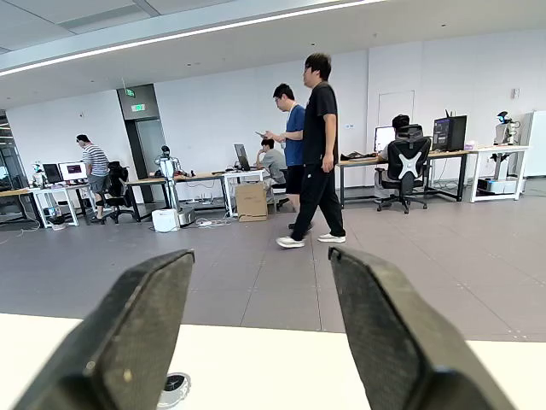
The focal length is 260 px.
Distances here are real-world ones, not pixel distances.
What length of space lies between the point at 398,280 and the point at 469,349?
19 mm

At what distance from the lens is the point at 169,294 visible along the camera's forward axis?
7.9 cm

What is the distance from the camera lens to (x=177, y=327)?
0.287 ft

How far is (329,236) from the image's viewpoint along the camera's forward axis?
6.989ft

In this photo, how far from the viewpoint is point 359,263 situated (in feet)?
0.245

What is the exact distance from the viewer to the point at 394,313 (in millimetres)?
59

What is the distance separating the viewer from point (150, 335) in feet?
0.224

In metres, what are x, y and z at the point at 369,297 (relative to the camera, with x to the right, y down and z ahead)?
(0.027, 0.018, 0.068)

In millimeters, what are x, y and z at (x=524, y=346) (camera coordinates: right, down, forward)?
(313, 144, 311)

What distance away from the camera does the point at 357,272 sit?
7.5cm

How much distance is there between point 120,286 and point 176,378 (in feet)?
1.089

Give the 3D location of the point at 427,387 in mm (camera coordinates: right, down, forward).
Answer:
(31, 31, 50)

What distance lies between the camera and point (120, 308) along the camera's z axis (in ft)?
0.197

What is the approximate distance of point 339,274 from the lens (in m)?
0.089
